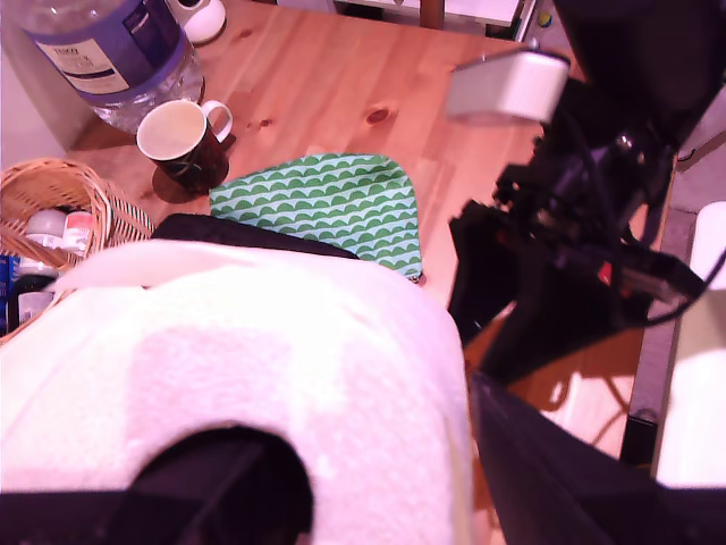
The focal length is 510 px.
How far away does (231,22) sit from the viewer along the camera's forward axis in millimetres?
753

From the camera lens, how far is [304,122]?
25.90 inches

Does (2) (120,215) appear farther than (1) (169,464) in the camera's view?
Yes

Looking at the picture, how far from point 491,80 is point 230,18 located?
2.191ft

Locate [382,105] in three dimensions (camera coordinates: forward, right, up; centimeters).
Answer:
(65.2, 1.5, 22.0)

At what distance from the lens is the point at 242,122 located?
2.206 feet

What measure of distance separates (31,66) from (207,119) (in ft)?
0.791

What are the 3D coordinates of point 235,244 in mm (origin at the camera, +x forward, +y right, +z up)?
(521, -138, 35)

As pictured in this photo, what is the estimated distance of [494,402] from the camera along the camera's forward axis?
112 millimetres

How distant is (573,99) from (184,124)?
0.480 metres

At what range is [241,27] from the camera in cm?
74.5

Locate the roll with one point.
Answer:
[261,375]

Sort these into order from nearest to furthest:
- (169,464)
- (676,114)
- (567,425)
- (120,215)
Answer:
(169,464), (676,114), (567,425), (120,215)

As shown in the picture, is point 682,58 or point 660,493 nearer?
point 660,493

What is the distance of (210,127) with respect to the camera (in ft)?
1.926

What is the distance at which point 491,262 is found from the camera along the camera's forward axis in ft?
0.983

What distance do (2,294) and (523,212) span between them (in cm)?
54.7

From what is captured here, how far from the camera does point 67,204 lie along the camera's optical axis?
604 millimetres
